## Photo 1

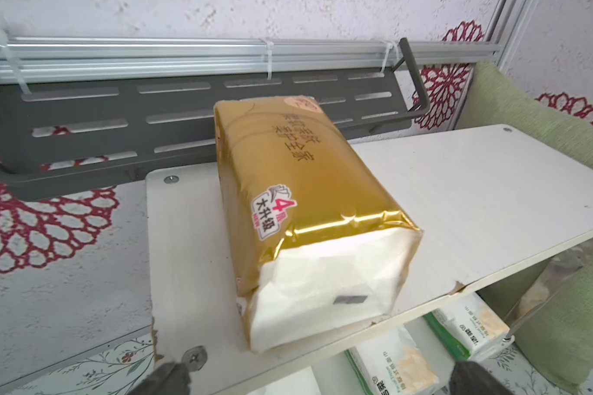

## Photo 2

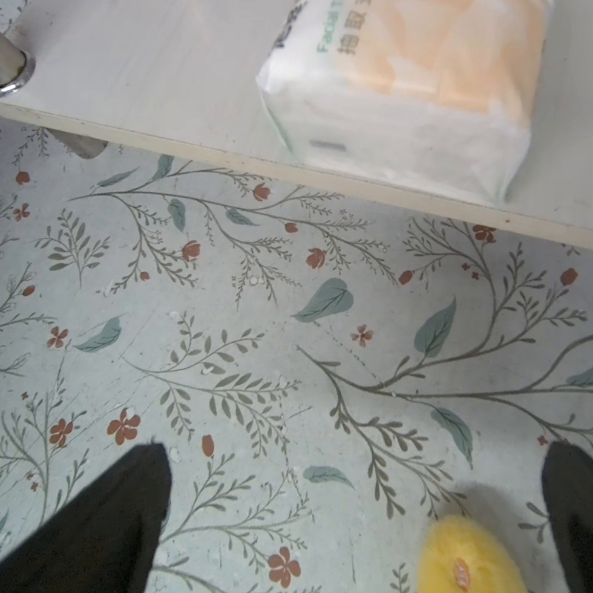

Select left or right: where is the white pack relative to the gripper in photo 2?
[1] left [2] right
[2] right
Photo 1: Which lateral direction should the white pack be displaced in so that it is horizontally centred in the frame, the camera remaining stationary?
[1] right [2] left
[2] left
